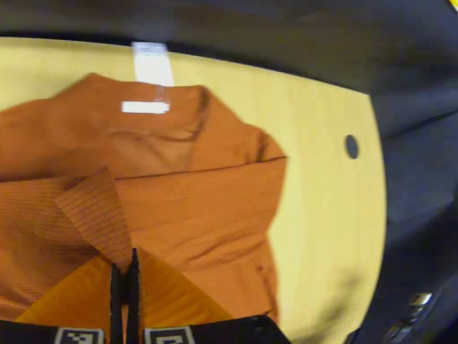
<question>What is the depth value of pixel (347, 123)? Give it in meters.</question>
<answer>0.566 metres</answer>
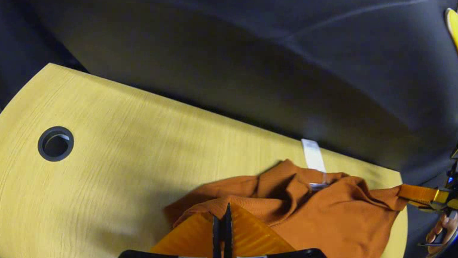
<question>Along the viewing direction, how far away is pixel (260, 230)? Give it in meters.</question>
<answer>0.098 metres</answer>
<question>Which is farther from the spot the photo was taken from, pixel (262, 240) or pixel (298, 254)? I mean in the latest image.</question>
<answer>pixel (262, 240)</answer>
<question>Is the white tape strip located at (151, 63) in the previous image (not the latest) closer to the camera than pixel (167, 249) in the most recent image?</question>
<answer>no</answer>
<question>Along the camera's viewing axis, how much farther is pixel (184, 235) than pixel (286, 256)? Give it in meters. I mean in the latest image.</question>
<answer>0.027 metres</answer>
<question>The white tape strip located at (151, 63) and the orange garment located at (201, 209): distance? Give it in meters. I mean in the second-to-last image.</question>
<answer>0.235 metres</answer>
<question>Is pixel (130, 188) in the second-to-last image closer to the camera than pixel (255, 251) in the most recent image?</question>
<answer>no</answer>
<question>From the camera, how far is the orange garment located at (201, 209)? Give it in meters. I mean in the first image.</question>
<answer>0.367 metres</answer>
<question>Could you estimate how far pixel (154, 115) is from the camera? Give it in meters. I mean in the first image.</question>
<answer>0.354 metres</answer>
